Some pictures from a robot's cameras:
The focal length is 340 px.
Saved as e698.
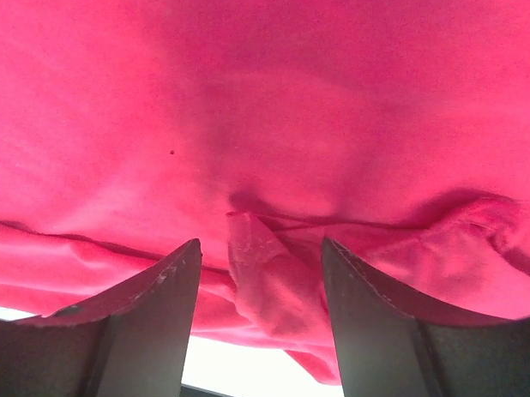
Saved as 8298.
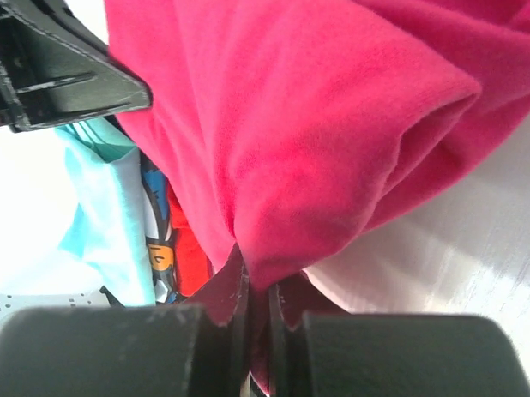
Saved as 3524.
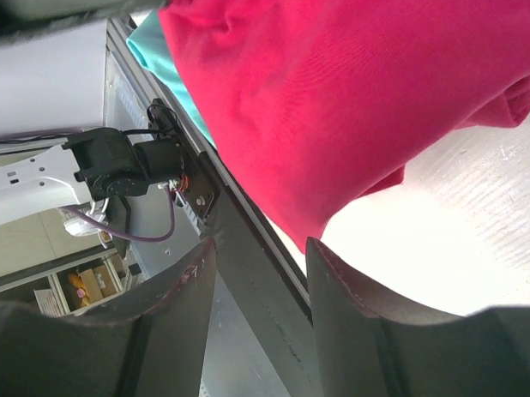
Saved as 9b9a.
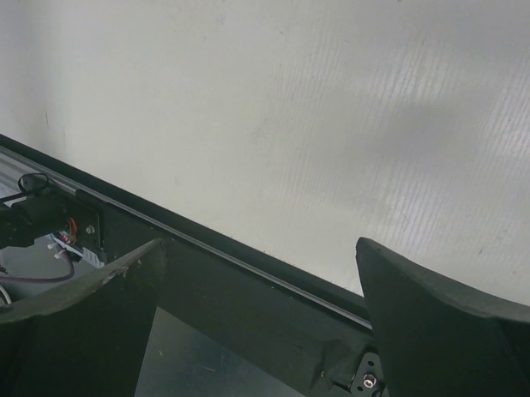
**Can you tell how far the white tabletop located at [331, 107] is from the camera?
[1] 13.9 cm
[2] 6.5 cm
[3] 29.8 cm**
[3]

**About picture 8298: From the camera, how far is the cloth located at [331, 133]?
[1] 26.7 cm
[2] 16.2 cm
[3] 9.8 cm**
[3]

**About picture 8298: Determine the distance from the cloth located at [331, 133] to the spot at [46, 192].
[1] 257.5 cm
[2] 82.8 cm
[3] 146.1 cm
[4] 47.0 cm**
[2]

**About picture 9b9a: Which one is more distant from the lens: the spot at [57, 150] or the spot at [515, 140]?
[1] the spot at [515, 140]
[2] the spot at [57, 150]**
[2]

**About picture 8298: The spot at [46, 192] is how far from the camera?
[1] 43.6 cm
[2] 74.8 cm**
[2]

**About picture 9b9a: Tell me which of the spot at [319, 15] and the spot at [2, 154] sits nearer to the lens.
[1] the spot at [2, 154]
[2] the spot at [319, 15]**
[2]

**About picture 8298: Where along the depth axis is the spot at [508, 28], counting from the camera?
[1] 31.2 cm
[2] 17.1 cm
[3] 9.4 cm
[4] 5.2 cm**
[3]

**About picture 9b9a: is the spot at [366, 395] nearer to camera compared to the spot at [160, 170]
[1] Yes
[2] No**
[1]

